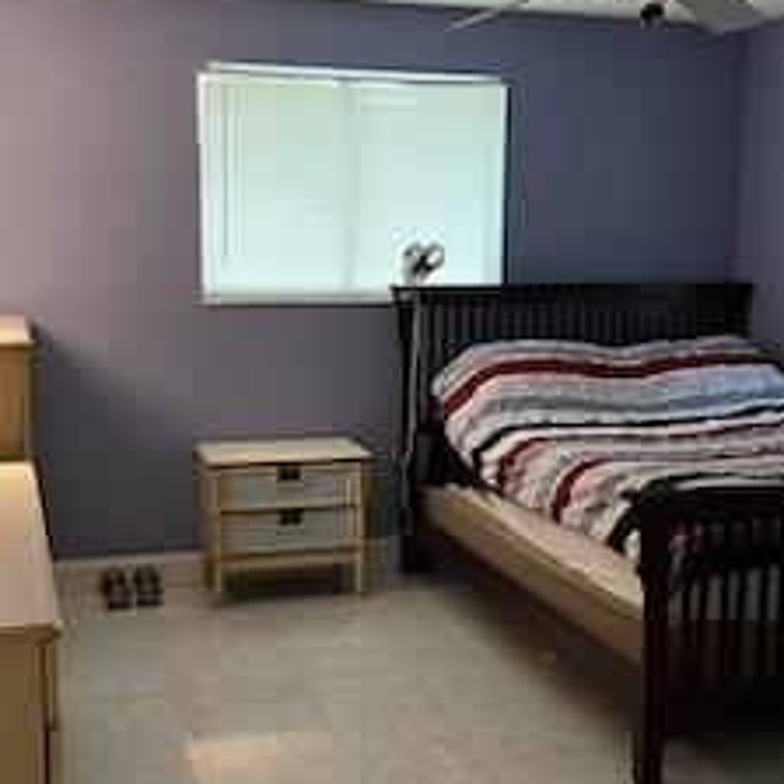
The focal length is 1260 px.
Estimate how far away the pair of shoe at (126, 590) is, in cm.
468.0
